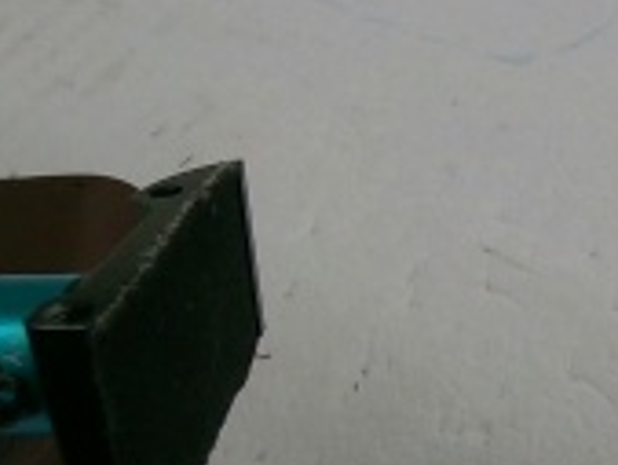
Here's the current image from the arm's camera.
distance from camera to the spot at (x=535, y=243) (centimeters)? about 18.8 cm
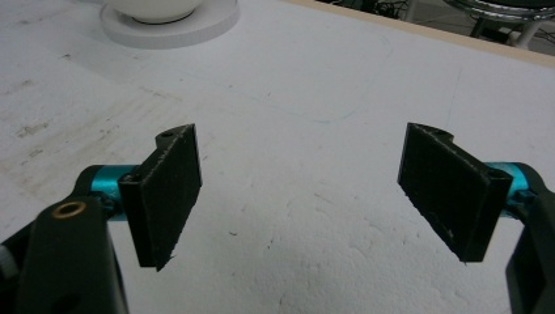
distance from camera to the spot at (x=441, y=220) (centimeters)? about 8.8 cm
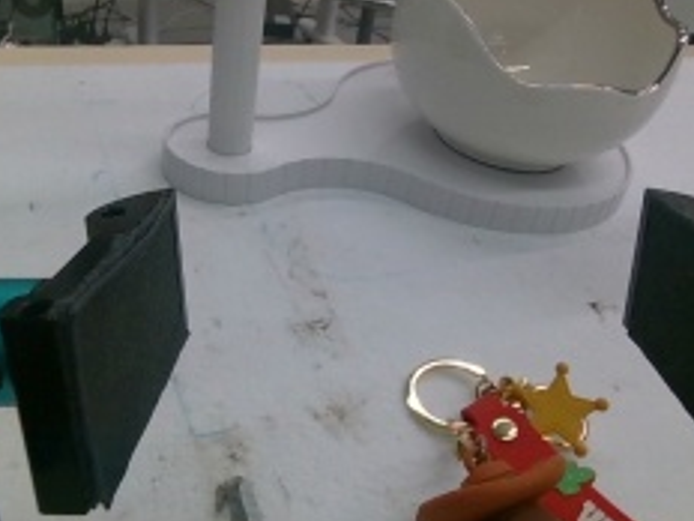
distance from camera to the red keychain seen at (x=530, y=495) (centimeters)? about 16.5 cm
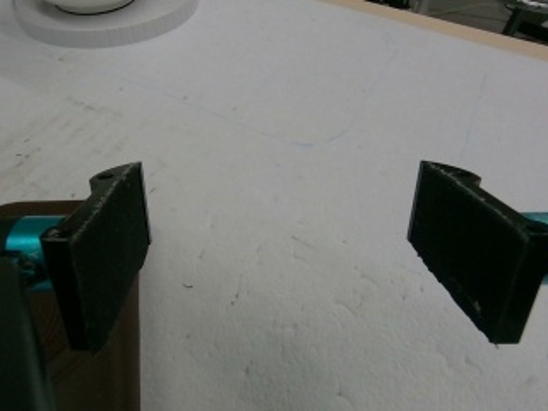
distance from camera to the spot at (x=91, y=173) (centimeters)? about 21.3 cm
